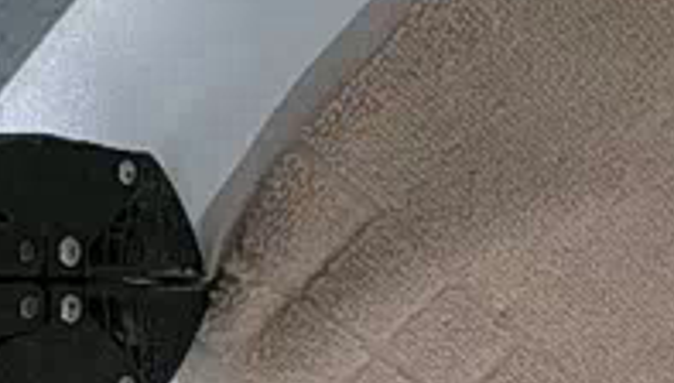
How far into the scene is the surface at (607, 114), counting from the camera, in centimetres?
roughly 20.6 cm
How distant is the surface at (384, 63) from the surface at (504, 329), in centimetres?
roughly 8.4 cm
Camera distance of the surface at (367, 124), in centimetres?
roughly 20.8 cm
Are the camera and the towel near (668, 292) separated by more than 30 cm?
no
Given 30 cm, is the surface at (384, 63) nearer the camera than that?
yes
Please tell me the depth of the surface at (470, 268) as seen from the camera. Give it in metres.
roughly 0.211 m
